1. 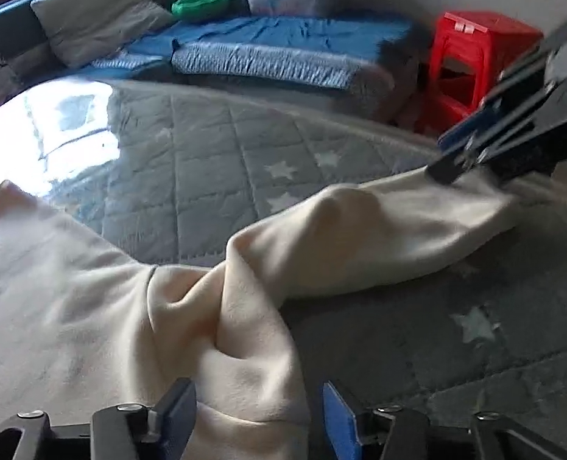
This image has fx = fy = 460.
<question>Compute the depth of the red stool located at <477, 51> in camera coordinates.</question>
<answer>122.5 cm.</answer>
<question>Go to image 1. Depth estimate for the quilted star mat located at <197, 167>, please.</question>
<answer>33.4 cm.</answer>
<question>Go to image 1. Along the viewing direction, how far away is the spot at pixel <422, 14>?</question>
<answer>178.3 cm.</answer>
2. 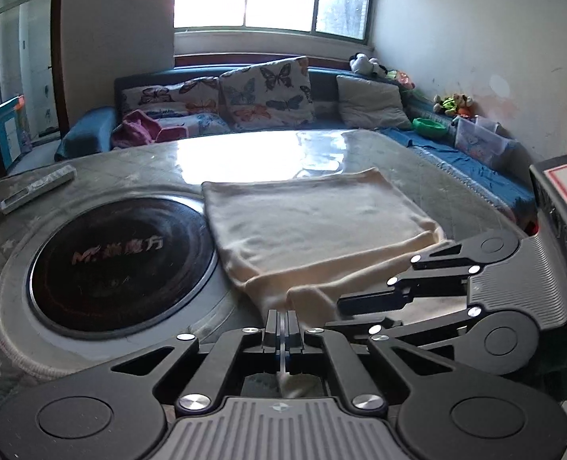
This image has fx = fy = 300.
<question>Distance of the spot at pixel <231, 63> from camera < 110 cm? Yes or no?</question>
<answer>No.</answer>
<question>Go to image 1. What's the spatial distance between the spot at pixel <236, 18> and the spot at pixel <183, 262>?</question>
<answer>192.0 cm.</answer>
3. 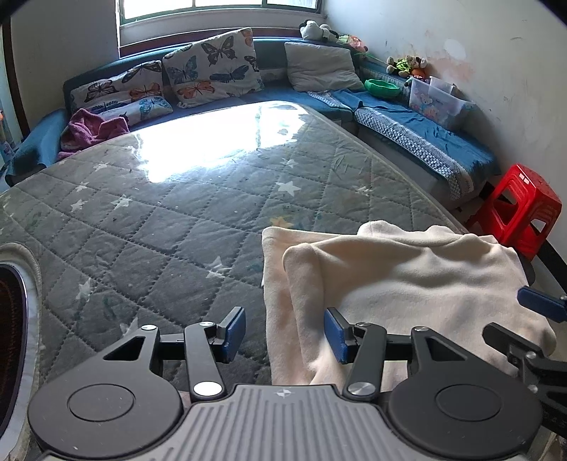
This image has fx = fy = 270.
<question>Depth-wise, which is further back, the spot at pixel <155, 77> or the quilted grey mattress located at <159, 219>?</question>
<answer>The spot at pixel <155, 77>.</answer>
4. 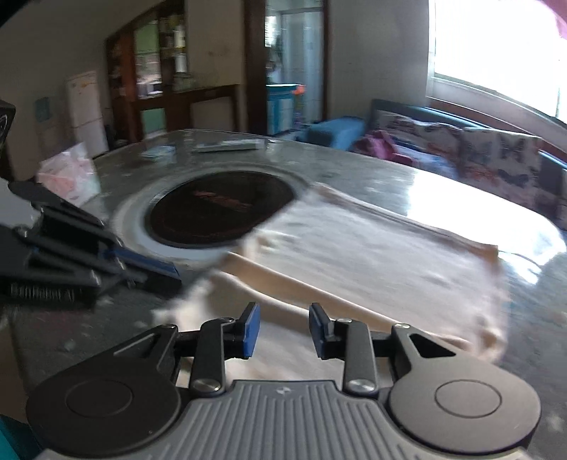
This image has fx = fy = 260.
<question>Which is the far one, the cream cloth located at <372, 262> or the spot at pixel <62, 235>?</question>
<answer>The cream cloth located at <372, 262>.</answer>
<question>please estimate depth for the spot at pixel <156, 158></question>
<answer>57.5 cm.</answer>
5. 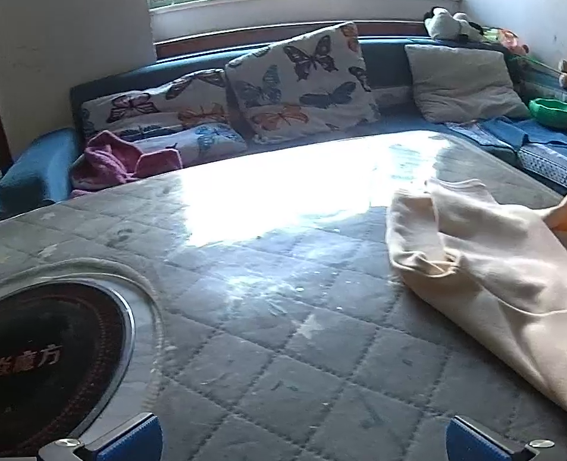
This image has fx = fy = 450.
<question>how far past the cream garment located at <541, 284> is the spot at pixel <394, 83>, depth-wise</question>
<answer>179.9 cm.</answer>
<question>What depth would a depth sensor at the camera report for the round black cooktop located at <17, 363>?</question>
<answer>30.8 cm.</answer>
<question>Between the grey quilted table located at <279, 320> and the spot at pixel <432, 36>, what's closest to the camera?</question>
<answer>The grey quilted table located at <279, 320>.</answer>
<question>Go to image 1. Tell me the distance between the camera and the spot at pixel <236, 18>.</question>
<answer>189.5 cm.</answer>
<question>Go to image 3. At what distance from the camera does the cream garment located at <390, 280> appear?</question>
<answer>19.6 cm.</answer>
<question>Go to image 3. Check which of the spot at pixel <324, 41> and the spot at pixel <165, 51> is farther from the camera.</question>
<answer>The spot at pixel <324, 41>.</answer>
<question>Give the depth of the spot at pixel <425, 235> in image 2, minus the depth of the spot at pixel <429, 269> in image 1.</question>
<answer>9.4 cm.</answer>
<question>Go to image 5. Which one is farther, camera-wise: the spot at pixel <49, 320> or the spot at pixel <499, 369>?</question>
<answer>The spot at pixel <49, 320>.</answer>
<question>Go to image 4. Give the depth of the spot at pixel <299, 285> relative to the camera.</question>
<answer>21.4 cm.</answer>
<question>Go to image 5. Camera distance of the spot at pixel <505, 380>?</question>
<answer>24.6 cm.</answer>
